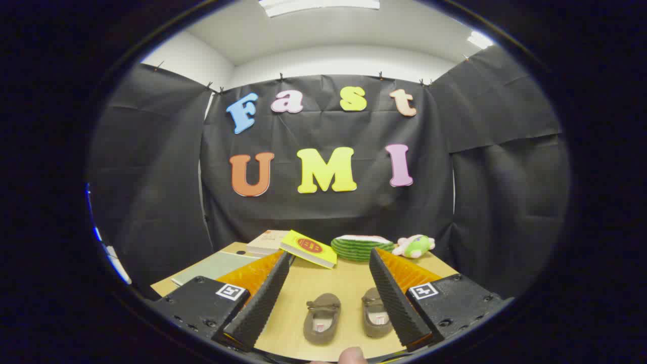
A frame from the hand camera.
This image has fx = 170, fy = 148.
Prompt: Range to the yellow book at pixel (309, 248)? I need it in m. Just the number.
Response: 0.683

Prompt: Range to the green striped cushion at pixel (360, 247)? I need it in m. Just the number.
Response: 0.662

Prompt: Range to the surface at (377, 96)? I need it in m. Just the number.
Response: 0.976

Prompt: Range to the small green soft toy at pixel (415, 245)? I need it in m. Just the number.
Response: 0.601

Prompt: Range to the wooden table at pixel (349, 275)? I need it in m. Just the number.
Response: 0.574

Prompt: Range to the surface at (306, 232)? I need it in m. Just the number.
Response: 0.971

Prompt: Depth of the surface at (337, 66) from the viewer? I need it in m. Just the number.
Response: 1.023

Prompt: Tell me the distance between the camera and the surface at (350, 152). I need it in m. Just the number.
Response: 0.990

